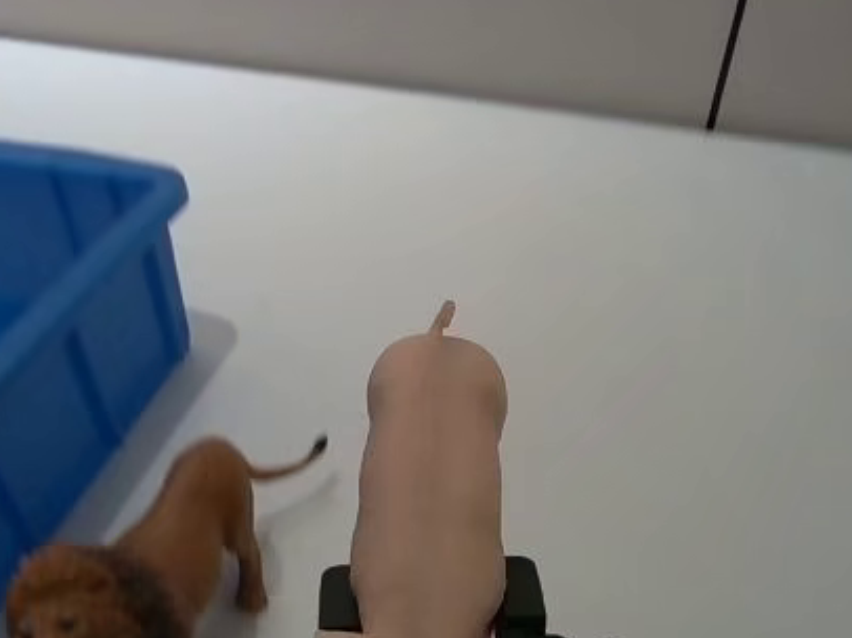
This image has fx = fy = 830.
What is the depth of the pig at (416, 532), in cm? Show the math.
Physical size ≈ 2.9 cm
Edge pixels: (357, 520), (501, 549)
Apparent size = sqrt((501 - 357)^2 + (549 - 520)^2) = 147 px
Distance = focal length * physical size / apparent size = 830 * 2.9 / 147 = 16.4 cm
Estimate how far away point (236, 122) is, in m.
0.466
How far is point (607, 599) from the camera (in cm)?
24.1
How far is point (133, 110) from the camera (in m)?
0.477
